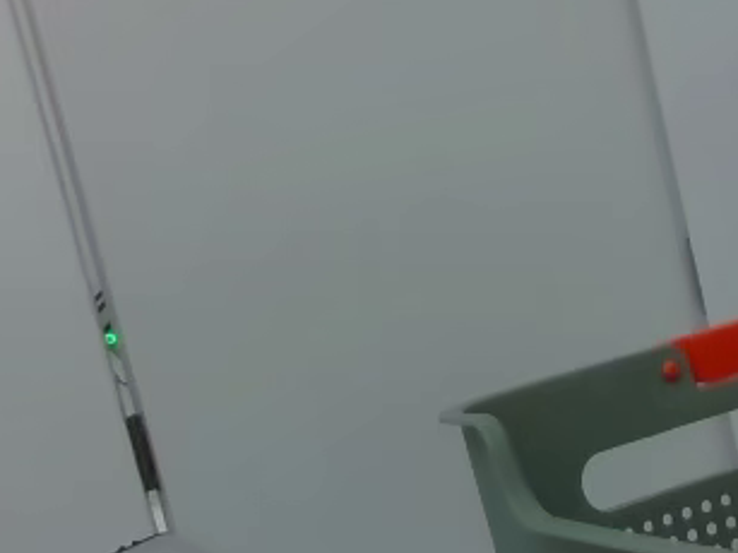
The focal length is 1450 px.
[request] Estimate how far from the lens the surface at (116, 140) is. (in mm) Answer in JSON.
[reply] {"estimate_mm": 805}
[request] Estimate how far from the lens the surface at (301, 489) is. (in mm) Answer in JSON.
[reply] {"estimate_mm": 826}
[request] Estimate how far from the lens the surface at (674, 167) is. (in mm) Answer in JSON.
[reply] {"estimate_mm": 889}
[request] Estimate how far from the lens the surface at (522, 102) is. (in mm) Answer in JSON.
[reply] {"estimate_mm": 867}
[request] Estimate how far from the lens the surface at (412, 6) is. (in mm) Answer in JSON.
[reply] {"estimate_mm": 850}
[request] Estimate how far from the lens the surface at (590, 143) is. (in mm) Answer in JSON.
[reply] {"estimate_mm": 879}
